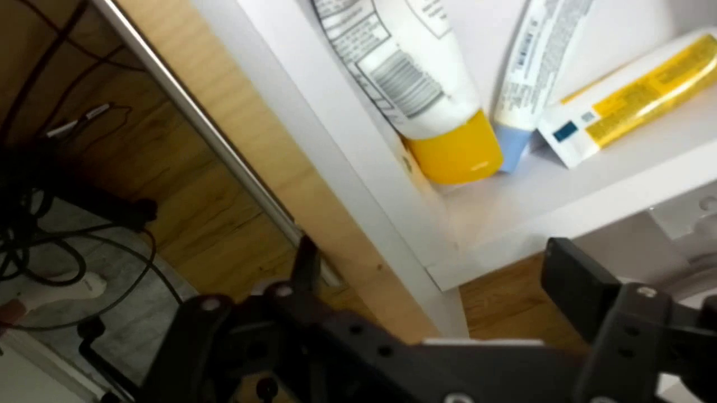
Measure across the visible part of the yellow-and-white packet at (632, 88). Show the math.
Actual span ~ 2.6 cm
Edges: (620, 68), (651, 120)
Span in the image = sqrt((651 - 620)**2 + (120 - 68)**2) = 61 px
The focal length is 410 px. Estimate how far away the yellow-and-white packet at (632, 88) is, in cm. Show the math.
Distance from the camera = focal length * actual span / span in the image = 410 * 2.6 / 61 = 17.5 cm
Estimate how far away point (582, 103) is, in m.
0.179
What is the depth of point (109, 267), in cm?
119.9
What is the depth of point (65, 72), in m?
0.930
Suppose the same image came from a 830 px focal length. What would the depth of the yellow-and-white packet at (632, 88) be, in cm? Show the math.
Distance from the camera = focal length * actual span / span in the image = 830 * 2.6 / 61 = 35.4 cm
